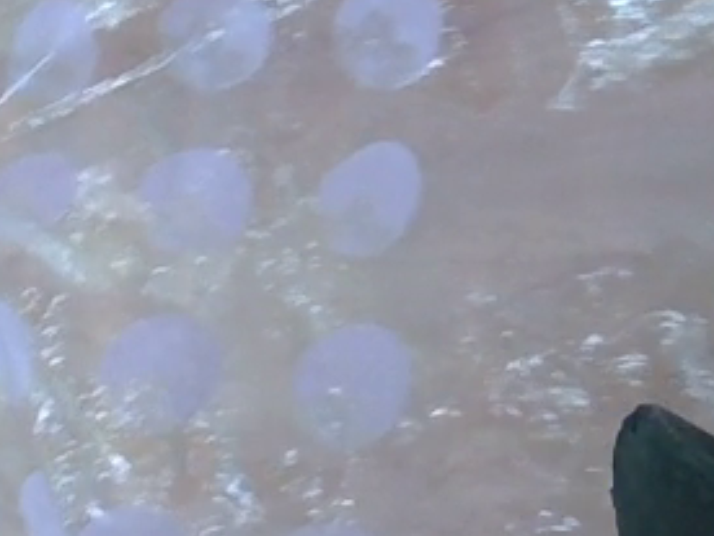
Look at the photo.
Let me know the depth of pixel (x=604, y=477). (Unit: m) Estimated at 0.254 meters.
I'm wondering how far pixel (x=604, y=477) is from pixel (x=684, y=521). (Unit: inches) Roughly 5.4 inches in a straight line.
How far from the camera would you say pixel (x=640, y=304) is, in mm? About 253 millimeters.
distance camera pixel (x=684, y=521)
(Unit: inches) That's 4.7 inches.
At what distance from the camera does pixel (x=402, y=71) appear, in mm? Pixel (x=402, y=71) sits about 286 millimeters away.
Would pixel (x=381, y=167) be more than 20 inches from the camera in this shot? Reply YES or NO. NO.
